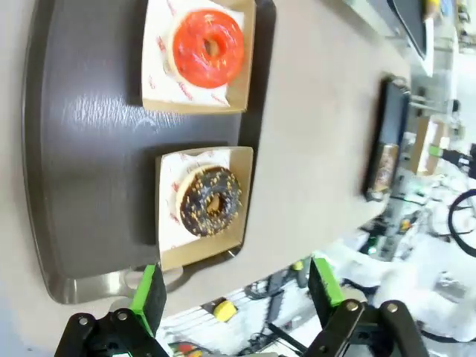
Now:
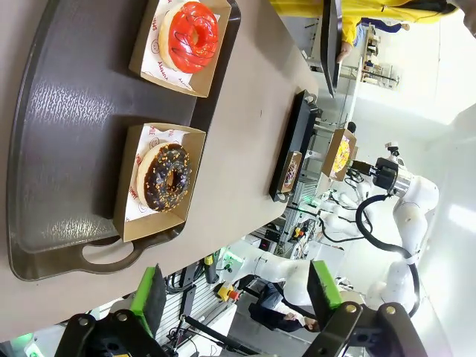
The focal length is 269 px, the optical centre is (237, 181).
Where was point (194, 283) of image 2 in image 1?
[282, 288]
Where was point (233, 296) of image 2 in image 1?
hidden
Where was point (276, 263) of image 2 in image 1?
[370, 267]
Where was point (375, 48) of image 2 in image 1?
[467, 15]
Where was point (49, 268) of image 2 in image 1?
[87, 294]
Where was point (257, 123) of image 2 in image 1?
[333, 121]
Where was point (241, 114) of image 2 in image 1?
[309, 115]
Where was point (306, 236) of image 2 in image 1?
[412, 229]
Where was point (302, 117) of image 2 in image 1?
[393, 104]
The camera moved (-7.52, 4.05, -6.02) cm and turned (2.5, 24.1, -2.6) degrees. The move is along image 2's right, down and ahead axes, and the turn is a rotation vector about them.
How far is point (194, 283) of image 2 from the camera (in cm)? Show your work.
In image 1: (282, 288)
Lens distortion: too large to triangulate
Depth ≈ 94.3 cm
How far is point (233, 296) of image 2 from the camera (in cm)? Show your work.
In image 1: hidden, so can't triangulate
Depth ≈ 118.0 cm
